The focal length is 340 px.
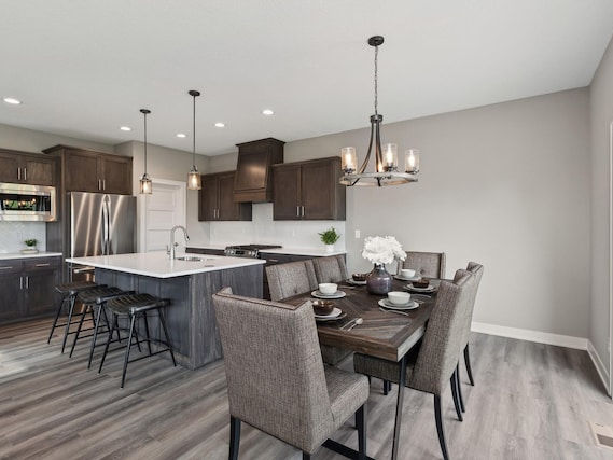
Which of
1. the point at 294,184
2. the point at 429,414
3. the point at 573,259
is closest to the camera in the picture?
the point at 429,414

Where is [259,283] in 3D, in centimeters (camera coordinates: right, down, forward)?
(-51, 58, 359)

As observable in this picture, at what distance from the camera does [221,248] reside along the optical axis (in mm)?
5994

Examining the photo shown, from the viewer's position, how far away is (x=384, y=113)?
4.07 m

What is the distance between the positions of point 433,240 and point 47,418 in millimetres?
3943

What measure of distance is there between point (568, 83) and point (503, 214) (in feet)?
4.50

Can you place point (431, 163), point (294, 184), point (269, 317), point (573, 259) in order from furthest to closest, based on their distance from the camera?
point (294, 184), point (431, 163), point (573, 259), point (269, 317)

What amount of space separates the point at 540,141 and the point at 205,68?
3.41 metres

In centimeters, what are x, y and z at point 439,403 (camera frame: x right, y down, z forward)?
(70, 92, 176)

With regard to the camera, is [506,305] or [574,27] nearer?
[574,27]

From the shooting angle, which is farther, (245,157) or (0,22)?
(245,157)

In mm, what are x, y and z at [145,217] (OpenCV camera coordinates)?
(-2664, -214, 5598)

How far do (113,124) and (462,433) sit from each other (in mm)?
5114

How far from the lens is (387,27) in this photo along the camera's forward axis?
233cm

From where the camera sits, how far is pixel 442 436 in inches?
68.6

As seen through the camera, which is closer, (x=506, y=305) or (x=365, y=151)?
(x=506, y=305)

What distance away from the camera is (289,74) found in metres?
3.07

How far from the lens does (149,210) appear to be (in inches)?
227

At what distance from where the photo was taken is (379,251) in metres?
2.30

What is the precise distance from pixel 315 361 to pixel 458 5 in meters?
2.28

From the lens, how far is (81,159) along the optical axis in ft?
16.0

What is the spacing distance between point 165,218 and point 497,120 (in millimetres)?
5346

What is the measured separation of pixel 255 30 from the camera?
238 cm
